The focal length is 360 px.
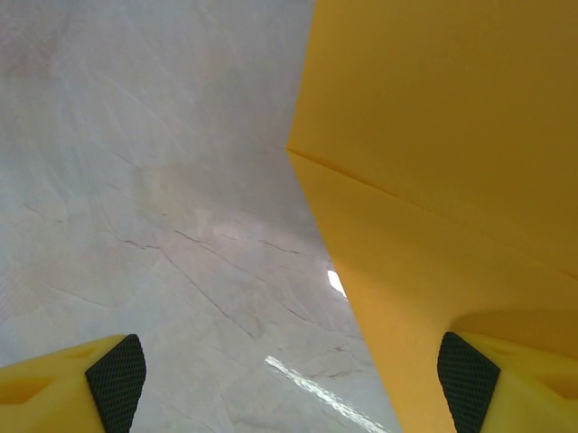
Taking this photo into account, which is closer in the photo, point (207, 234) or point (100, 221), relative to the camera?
point (207, 234)

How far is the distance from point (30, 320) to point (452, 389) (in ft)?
1.03

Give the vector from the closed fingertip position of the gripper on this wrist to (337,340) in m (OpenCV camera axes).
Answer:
(0.016, 0.006, 0.026)

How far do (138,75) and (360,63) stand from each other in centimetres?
9.6

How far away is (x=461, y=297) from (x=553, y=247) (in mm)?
24

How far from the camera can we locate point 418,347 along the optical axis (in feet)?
0.34

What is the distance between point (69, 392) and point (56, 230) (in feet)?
0.61

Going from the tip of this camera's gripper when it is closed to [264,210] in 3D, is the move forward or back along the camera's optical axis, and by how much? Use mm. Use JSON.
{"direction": "forward", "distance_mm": 31}

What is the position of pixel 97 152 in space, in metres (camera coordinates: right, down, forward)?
(-0.091, -0.032, 0.173)

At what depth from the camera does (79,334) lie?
234 mm

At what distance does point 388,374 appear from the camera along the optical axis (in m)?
0.11

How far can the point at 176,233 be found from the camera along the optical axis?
0.15 metres

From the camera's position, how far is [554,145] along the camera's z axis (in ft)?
0.24

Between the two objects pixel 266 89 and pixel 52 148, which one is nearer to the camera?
pixel 266 89

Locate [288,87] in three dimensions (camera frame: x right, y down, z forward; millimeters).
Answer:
(1, -40, 107)

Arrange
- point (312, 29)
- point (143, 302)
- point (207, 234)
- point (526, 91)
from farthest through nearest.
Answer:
1. point (143, 302)
2. point (207, 234)
3. point (312, 29)
4. point (526, 91)

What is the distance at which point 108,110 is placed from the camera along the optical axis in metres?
0.16

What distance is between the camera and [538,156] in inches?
3.02

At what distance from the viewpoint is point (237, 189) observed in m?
0.13

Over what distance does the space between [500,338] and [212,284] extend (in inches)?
4.07

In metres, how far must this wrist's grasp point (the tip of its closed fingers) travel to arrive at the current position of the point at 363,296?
0.03

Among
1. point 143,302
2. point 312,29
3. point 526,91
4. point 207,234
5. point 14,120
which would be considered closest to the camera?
point 526,91

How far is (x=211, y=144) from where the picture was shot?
0.13m

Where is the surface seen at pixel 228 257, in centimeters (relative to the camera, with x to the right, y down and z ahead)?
(-2.2, 1.6, 13.9)

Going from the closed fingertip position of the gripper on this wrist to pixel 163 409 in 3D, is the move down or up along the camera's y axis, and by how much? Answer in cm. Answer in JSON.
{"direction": "down", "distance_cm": 7.2}

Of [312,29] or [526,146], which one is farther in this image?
[312,29]
